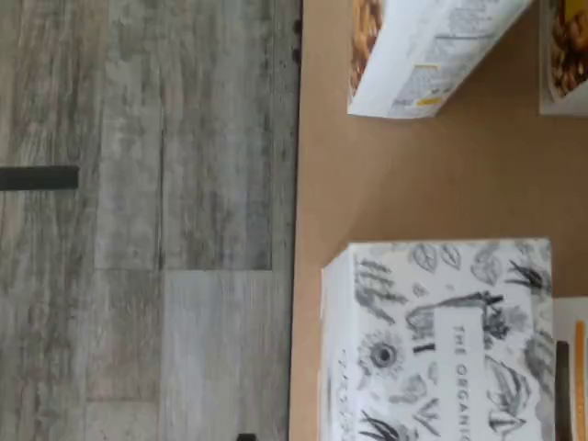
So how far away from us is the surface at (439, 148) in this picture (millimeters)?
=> About 366 mm from the camera.
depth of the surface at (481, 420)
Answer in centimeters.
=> It's 16.3 cm away.
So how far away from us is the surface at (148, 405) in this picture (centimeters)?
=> Around 41.2 cm.
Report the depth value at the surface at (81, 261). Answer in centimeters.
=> Its depth is about 42.3 cm.
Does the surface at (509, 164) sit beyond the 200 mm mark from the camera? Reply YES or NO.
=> YES
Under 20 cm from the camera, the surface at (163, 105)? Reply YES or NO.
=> NO
